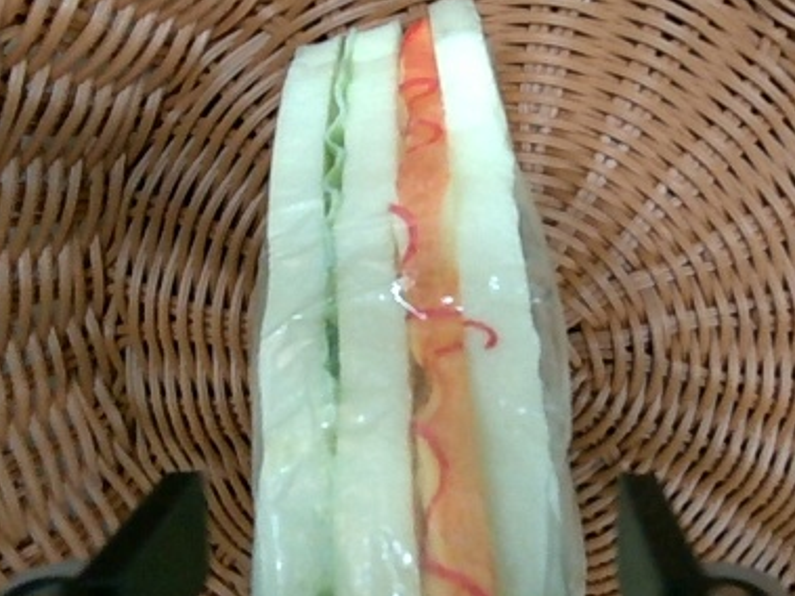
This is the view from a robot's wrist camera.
jaw tip to the sandwich at [410, 416] distance: 1.6 in
